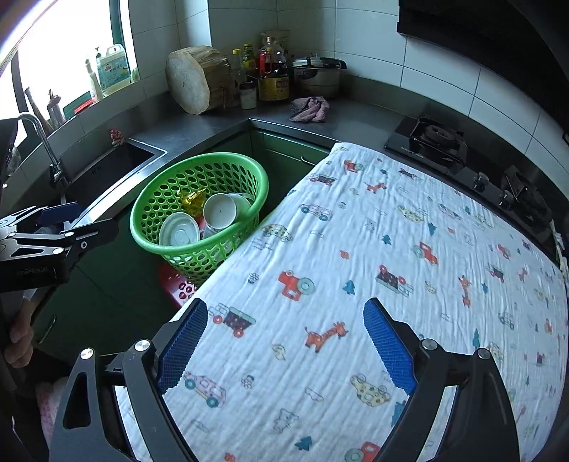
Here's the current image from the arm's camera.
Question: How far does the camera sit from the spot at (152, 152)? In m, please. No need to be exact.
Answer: Around 0.55 metres

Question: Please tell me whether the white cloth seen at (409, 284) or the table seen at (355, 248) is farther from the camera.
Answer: The table

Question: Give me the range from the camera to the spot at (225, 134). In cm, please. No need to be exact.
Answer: Around 62 centimetres

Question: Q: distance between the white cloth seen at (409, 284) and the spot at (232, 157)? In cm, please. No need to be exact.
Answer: Around 41 centimetres

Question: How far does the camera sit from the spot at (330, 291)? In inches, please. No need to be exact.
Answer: Around 10 inches

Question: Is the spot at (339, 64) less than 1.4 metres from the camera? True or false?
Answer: True

